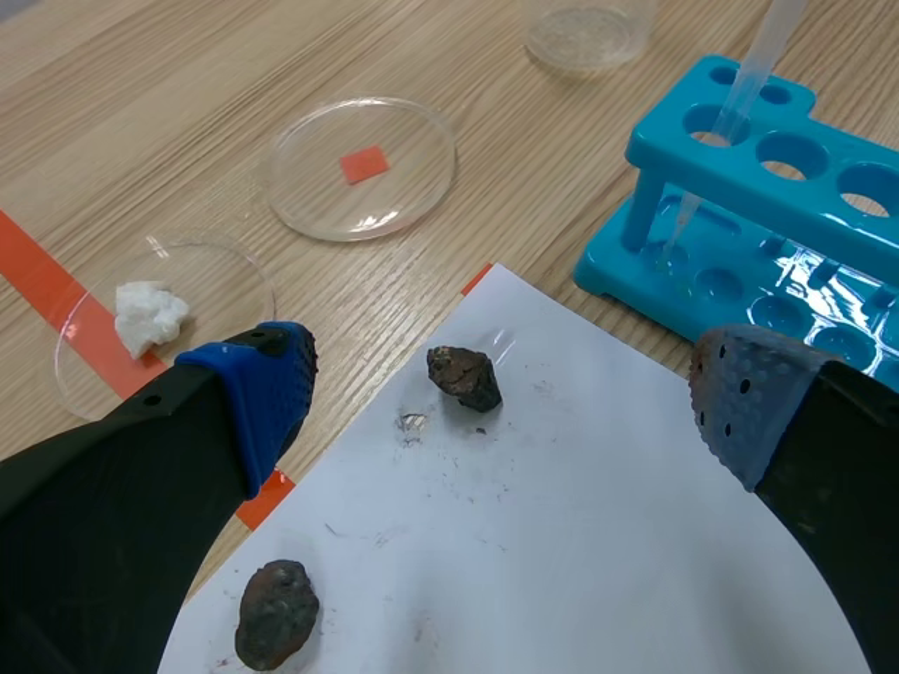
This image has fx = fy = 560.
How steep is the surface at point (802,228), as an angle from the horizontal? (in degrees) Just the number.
84
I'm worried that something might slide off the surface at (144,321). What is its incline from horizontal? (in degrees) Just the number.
22
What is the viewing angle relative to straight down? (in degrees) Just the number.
31
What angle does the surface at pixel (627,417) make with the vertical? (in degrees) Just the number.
89
